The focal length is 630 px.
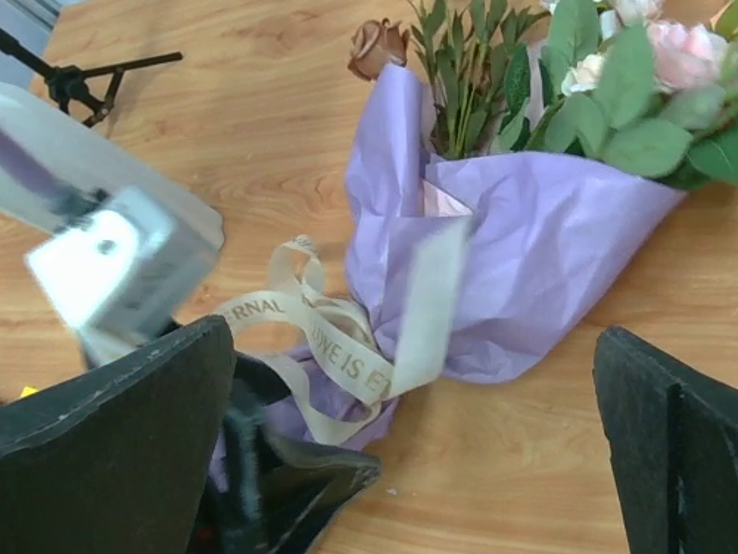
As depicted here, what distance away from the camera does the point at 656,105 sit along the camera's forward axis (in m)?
0.303

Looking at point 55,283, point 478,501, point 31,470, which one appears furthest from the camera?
point 478,501

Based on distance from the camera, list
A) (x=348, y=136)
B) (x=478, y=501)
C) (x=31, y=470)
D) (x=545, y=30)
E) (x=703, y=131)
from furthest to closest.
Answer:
(x=348, y=136), (x=545, y=30), (x=478, y=501), (x=703, y=131), (x=31, y=470)

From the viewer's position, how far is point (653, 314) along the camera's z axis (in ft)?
1.184

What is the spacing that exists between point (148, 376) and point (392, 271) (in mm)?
239

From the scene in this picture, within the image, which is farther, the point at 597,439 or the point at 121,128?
the point at 121,128

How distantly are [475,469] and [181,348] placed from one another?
0.296m

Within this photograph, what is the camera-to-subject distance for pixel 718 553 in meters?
0.079

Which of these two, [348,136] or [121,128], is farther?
[121,128]

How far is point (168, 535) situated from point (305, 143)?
0.474 m

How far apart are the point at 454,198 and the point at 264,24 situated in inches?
15.94

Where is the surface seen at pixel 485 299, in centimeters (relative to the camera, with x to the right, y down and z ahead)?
(6.1, 1.2, 32.3)

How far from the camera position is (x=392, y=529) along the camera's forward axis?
0.398 metres

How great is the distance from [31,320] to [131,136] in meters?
0.214

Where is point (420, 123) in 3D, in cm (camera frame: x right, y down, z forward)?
(3.2, -9.2, 37.4)

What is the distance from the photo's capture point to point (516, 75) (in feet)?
1.280

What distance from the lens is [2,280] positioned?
723 mm

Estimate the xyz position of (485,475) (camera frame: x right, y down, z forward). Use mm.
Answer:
(71, 120, 380)

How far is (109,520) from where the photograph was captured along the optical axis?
10.1 cm

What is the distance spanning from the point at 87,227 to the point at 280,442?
0.102 metres

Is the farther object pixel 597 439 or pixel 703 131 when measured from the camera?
pixel 597 439

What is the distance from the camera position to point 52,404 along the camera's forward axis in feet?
0.325

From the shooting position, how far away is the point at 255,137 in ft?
1.974
